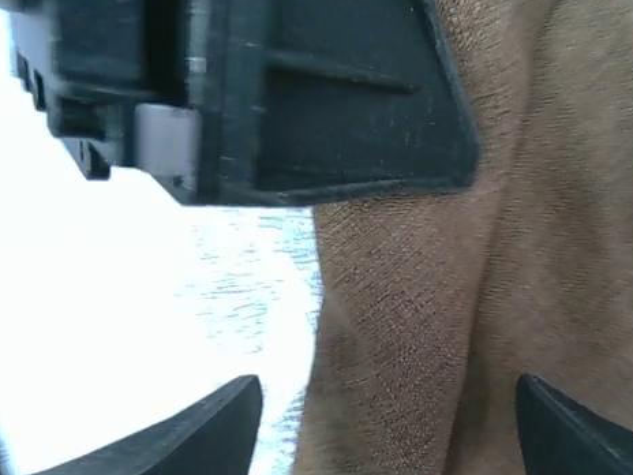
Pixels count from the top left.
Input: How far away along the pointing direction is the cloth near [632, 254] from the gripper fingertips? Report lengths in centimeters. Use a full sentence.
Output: Only counting the approach direction, the cloth near [632, 254] is forward of the fingertip plane by 2.4 cm.
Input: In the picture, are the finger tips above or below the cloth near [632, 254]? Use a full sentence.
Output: In the picture, the finger tips are below the cloth near [632, 254].
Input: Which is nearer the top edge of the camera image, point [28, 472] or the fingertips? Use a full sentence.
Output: The fingertips are closer to the top edge than point [28, 472].
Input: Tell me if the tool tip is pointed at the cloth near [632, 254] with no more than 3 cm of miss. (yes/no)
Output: no
